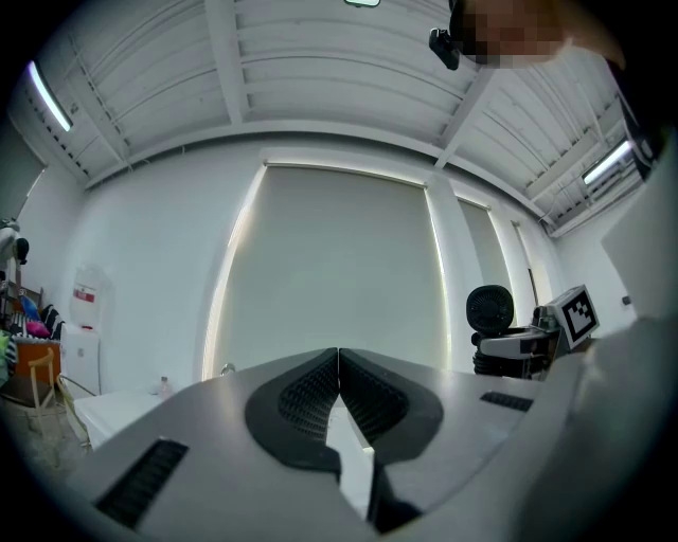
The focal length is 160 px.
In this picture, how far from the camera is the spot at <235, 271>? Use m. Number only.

0.956

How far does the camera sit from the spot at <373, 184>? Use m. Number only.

1.413

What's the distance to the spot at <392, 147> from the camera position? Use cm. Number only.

140.8

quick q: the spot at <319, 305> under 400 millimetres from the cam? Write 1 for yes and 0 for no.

0

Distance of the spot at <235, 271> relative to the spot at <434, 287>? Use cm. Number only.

145.3

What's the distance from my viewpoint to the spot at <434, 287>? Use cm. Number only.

114.3

